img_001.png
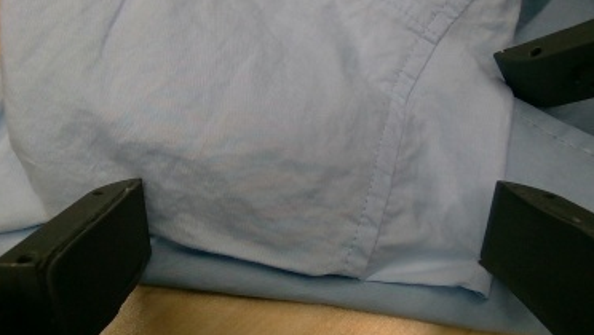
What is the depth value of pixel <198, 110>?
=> 0.086 meters.
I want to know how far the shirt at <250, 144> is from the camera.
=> 0.084 meters.
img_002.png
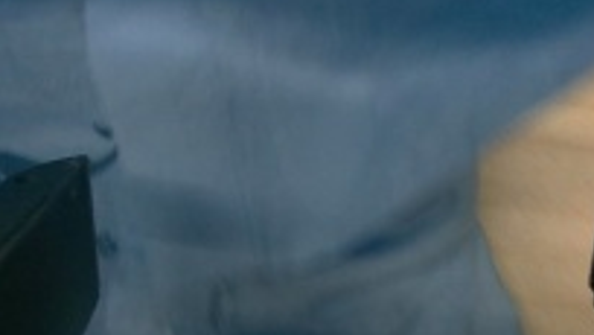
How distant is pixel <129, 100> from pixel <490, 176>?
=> 0.083 meters.
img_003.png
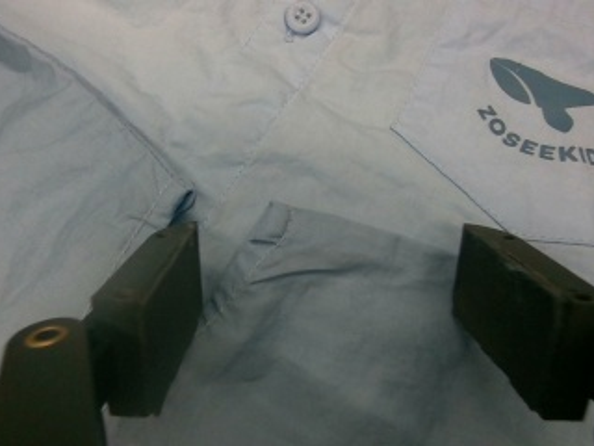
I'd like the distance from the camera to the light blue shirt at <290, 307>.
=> 0.100 meters.
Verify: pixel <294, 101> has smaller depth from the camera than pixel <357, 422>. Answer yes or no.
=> No.
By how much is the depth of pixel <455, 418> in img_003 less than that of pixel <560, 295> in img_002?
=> 0.038 meters.
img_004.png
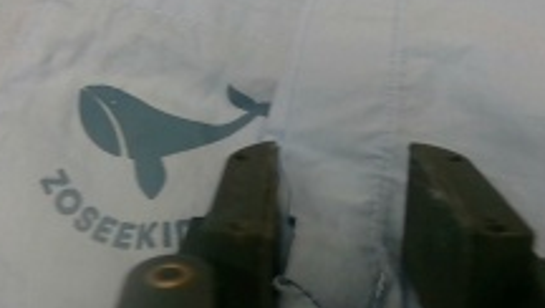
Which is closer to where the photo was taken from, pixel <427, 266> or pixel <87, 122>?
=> Pixel <427, 266>.
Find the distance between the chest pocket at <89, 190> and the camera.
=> 0.097 meters.
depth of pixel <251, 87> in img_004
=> 0.102 meters.
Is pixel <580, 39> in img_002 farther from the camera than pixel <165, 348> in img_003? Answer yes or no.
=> Yes.
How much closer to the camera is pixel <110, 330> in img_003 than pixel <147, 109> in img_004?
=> 0.042 meters.
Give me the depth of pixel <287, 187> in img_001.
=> 0.085 meters.
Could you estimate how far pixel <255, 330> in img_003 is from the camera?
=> 0.098 meters.
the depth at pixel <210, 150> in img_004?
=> 0.099 meters.
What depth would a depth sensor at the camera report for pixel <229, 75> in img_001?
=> 0.091 meters.
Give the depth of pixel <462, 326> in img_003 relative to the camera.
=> 0.090 meters.
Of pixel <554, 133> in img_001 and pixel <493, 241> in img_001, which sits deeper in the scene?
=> Pixel <554, 133> in img_001.
